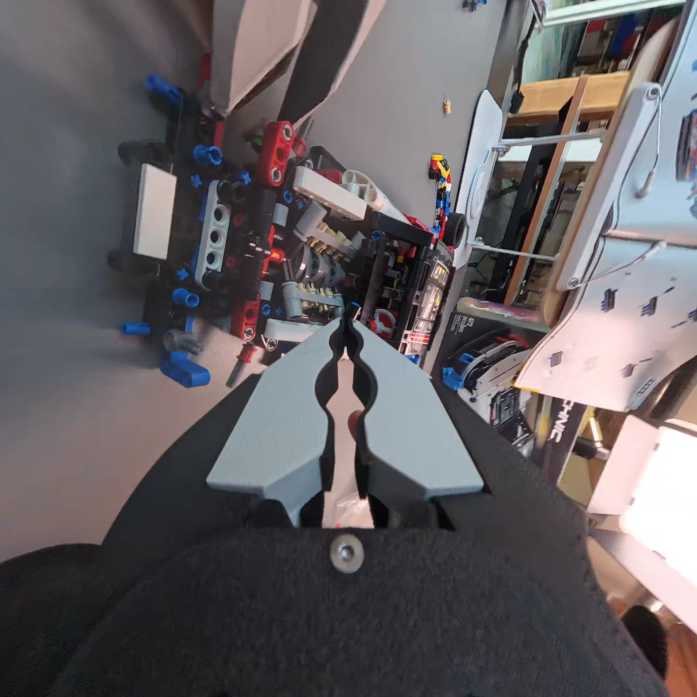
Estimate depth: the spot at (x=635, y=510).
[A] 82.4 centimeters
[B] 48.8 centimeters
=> [B] 48.8 centimeters
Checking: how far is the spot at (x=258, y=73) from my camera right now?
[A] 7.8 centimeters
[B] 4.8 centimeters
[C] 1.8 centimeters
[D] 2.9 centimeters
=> [A] 7.8 centimeters
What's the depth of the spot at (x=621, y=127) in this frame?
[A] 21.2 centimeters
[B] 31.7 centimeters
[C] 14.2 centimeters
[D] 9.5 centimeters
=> [B] 31.7 centimeters
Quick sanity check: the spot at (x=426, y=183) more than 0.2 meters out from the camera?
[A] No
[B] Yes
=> [B] Yes
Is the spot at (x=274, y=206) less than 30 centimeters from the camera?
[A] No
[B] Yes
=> [B] Yes
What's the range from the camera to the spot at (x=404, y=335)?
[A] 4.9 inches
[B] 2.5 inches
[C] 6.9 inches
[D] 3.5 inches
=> [C] 6.9 inches
